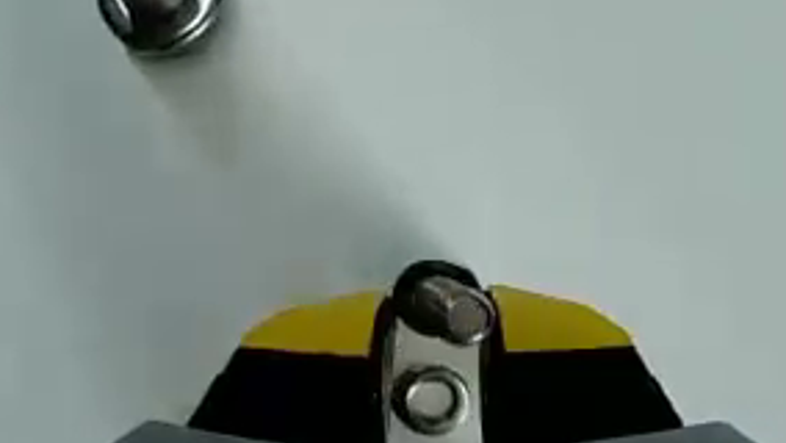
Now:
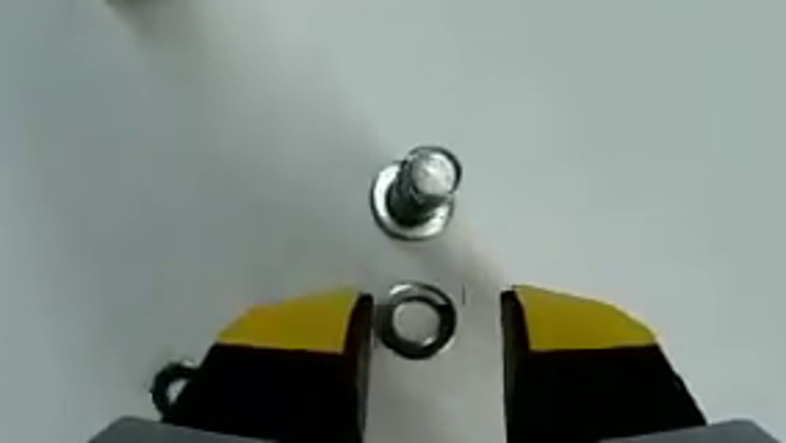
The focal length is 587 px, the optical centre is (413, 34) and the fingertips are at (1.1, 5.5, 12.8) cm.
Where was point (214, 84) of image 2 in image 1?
[248, 156]
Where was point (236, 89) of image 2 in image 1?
[271, 161]
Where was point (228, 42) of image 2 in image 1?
[264, 112]
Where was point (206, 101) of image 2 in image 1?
[240, 172]
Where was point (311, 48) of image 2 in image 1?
[345, 108]
